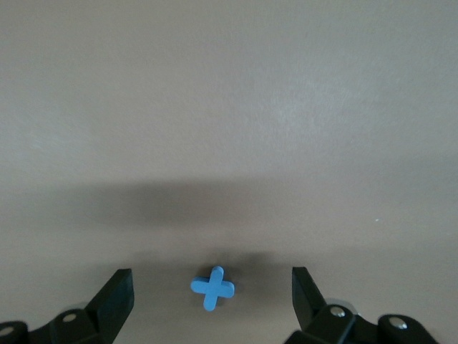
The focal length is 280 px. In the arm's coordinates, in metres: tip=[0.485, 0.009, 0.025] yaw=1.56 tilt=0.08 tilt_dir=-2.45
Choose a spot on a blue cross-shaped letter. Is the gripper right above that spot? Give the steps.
Blue cross-shaped letter: at (215, 288)
Going straight down, the gripper lands at: (217, 255)
Error right in the image ≈ -0.001 m
Error up in the image ≈ -0.020 m
Image right, in the arm's axes = (cos(yaw), sin(yaw)) = (cos(1.56), sin(1.56)) = (0.011, 1.000)
Image up, in the arm's axes = (-sin(yaw), cos(yaw)) = (-1.000, 0.011)
Move = error right × image right + error up × image up = -0.001 × (0.011, 1.000) + (-0.020) × (-1.000, 0.011) = (0.020, -0.001) m
Target = tip + move = (0.485, 0.009) + (0.020, -0.001) = (0.505, 0.008) m
Distance to move = √(0.020² + (-0.001)²) = 0.02002 m
Lined up (within 0.02 m)? 0.02002 ≥ 0.02, so no
